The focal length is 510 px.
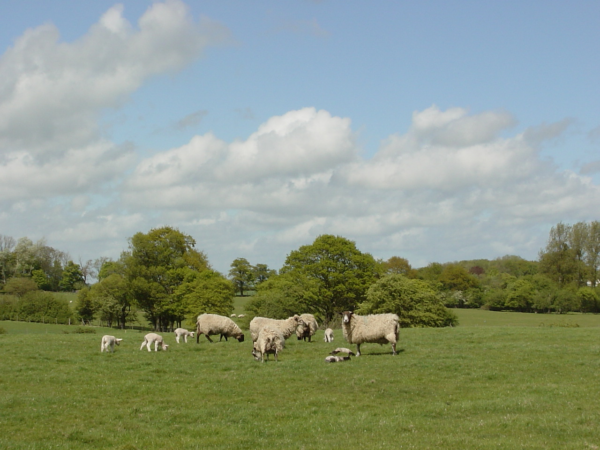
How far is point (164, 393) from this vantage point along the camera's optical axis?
57.5 feet

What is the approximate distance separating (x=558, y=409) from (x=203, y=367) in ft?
44.7

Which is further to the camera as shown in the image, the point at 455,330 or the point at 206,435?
the point at 455,330

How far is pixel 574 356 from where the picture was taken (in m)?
24.3

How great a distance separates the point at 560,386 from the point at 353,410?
807 centimetres

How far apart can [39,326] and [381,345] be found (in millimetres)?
63573

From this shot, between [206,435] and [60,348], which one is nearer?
[206,435]

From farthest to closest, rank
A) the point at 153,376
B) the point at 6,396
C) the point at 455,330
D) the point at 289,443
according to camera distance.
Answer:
the point at 455,330 → the point at 153,376 → the point at 6,396 → the point at 289,443

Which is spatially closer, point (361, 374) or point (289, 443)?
point (289, 443)

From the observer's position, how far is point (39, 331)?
64.0 metres

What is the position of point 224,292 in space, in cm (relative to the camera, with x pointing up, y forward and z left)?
(-969, 7388, 1084)

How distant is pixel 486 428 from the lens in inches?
510

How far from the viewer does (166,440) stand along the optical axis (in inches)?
490

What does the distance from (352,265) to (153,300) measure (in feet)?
97.3

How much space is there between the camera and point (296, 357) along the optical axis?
24766 mm

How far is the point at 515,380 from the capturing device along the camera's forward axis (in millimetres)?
19578

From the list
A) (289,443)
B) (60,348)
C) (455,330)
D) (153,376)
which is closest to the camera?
(289,443)

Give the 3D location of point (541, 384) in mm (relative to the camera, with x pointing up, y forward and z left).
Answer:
(-5853, 18859, -8887)

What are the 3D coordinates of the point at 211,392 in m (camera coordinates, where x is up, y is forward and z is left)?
(-5.77, 17.70, 3.07)

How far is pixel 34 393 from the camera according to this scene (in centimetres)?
1708

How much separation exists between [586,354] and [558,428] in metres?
14.8

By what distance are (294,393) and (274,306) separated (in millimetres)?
43916

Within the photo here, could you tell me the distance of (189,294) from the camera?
2835 inches
